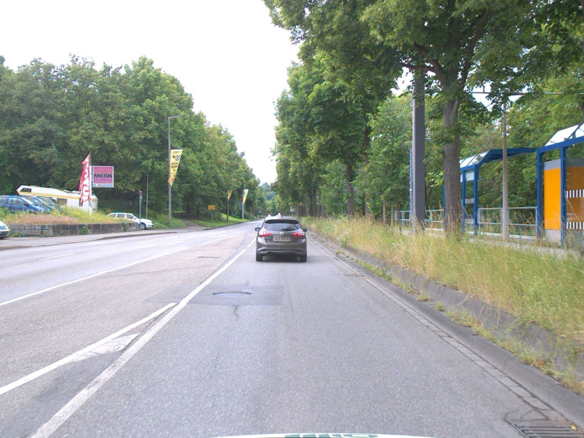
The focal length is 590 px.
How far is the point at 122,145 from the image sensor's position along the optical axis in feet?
200

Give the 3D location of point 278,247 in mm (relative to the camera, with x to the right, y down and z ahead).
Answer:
(-435, 894, 19319)

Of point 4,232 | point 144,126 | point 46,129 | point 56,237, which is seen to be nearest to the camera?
point 4,232

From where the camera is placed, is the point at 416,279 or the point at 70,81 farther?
the point at 70,81

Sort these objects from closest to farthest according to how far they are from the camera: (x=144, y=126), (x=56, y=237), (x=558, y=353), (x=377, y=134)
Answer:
1. (x=558, y=353)
2. (x=377, y=134)
3. (x=56, y=237)
4. (x=144, y=126)

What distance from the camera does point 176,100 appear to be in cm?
6511

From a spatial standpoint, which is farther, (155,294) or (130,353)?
(155,294)

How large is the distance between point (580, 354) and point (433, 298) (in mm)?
5157

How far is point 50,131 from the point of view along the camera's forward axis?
56.4m

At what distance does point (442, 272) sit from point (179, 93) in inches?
2831

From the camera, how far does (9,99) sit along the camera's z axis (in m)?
61.1

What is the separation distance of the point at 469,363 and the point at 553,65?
589cm

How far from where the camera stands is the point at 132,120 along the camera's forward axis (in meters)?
60.0

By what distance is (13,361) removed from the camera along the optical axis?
6.10 m

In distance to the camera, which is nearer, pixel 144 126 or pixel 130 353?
pixel 130 353

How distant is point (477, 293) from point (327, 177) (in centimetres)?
4143

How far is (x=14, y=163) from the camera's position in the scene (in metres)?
57.1

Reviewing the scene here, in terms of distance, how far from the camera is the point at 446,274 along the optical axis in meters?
10.6

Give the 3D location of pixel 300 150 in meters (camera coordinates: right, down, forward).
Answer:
(0.64, -4.57, 41.44)

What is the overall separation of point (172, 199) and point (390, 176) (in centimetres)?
3973

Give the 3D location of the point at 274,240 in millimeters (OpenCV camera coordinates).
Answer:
(-582, 667, 19347)

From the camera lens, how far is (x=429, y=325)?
28.1ft

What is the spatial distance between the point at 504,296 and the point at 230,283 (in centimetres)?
730
